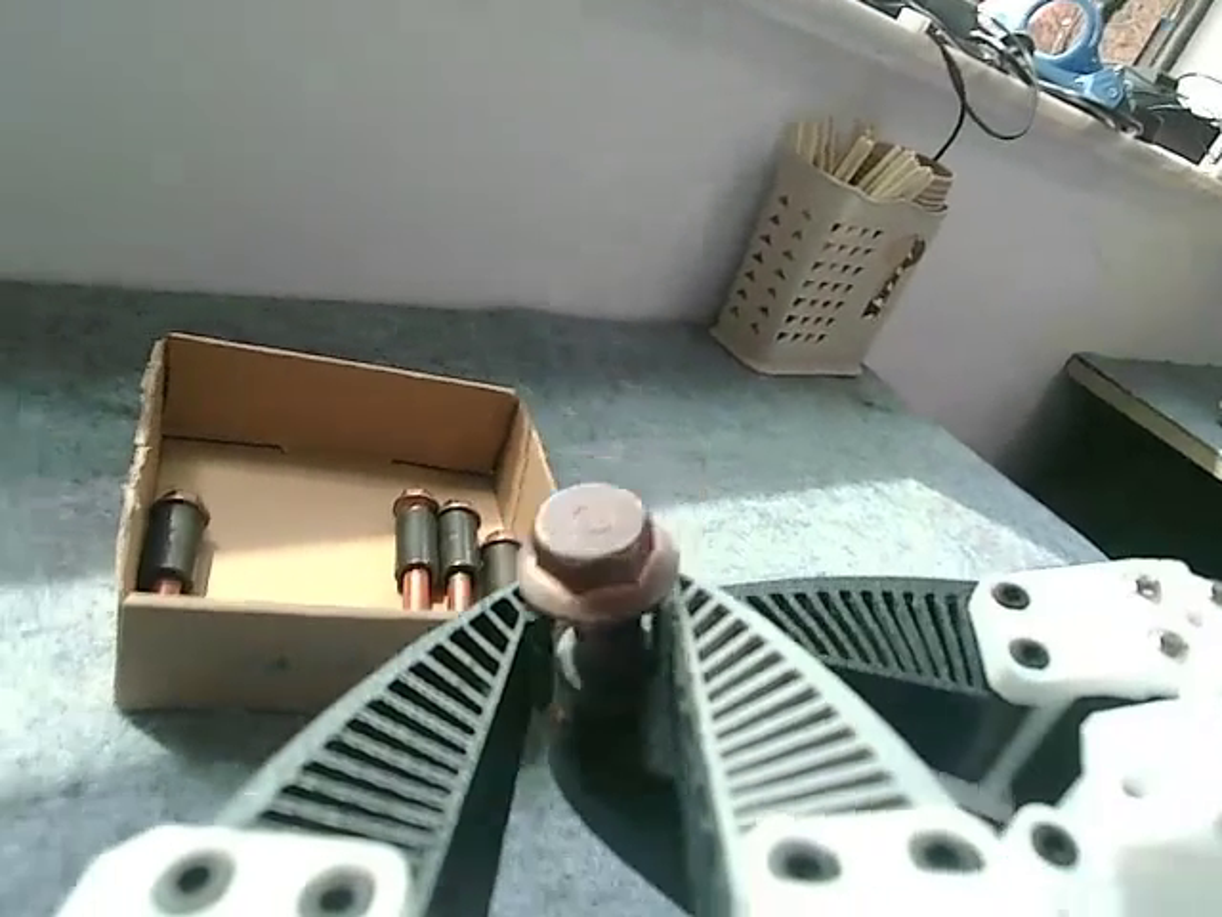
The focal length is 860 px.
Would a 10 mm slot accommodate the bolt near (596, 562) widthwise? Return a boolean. False
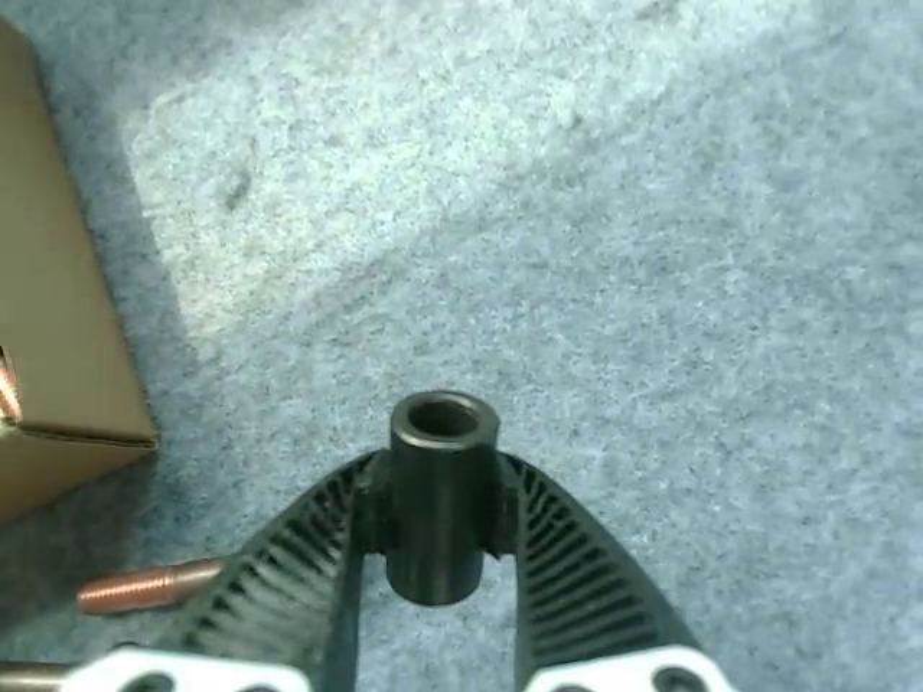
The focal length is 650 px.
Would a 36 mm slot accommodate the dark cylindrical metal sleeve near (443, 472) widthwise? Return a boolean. True
